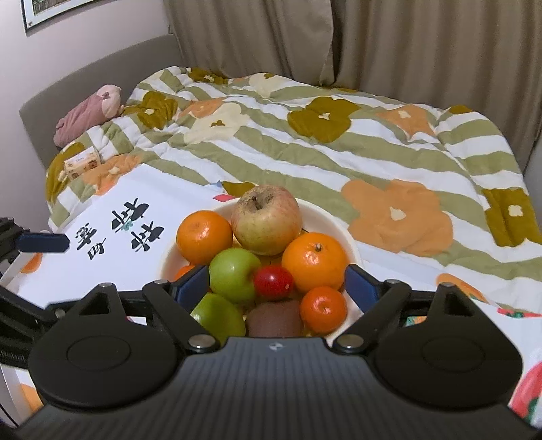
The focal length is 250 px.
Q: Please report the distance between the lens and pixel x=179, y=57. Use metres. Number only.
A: 1.369
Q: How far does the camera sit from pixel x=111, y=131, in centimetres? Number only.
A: 88.4
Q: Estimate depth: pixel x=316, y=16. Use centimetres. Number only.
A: 78.6
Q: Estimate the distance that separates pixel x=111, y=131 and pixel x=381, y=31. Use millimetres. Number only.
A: 1241
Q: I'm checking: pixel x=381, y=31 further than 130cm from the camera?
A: no
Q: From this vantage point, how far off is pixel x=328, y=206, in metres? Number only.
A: 0.553
